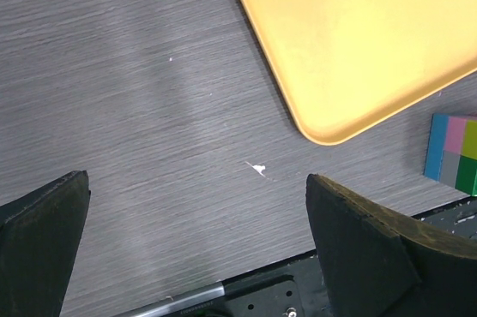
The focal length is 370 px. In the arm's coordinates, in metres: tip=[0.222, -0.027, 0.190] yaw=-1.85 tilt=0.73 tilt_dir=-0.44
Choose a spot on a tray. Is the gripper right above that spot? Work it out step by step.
Tray: pixel (375, 3)
Going straight down, the gripper lands at: (170, 123)
Gap right in the image ≈ 0.183 m
Gap up in the image ≈ 0.105 m
Image right, in the arm's axes = (cos(yaw), sin(yaw)) = (cos(-1.85), sin(-1.85)) = (-0.276, -0.961)
Image up, in the arm's axes = (-sin(yaw), cos(yaw)) = (0.961, -0.276)
Move = gap right · image right + gap up · image up = 0.183 · (-0.276, -0.961) + 0.105 · (0.961, -0.276) = (0.050, -0.205) m
Goal = tip + move = (0.222, -0.027) + (0.050, -0.205) = (0.272, -0.232) m
Length of the move = √(0.050² + (-0.205)²) = 0.211 m
Lined up (within 0.02 m)? 0.211 ≥ 0.02, so no
